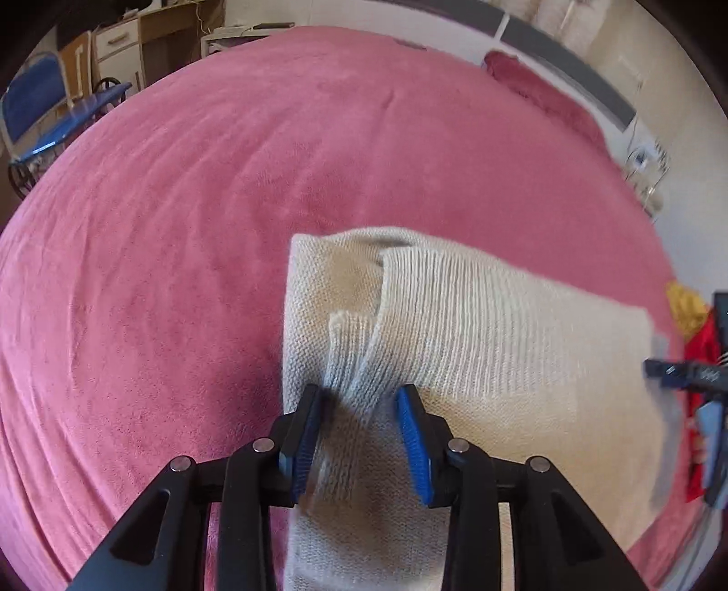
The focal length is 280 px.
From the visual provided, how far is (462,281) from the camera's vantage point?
0.146 metres

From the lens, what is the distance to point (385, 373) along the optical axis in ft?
0.398

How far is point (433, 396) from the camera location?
12.1 cm

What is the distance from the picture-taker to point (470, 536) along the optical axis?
0.137 feet

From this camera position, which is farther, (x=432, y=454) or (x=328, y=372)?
(x=328, y=372)

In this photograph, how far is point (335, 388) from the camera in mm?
118

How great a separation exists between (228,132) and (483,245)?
25.6 cm

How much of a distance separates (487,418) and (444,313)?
0.189 feet

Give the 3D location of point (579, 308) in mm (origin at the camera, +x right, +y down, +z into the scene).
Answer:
(158, -5, 153)

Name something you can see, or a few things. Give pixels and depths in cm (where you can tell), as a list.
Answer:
- pink bed cover (182, 255): 14.4 cm
- red garment (701, 343)
- cream knitted sweater (478, 328): 13.3 cm
- blue chair (32, 105)
- pink pillow (537, 87)

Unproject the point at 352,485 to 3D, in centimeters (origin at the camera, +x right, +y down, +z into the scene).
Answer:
(-0.3, 7.8, 11.1)

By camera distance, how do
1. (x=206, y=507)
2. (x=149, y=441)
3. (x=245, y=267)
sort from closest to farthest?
1. (x=206, y=507)
2. (x=149, y=441)
3. (x=245, y=267)

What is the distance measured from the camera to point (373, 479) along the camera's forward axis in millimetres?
113

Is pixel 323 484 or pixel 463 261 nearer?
pixel 323 484

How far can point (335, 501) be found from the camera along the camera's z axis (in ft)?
0.349

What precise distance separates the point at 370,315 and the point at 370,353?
20 millimetres

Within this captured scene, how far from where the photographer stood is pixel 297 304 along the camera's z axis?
0.129m

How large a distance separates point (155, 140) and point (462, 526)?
14.17 inches
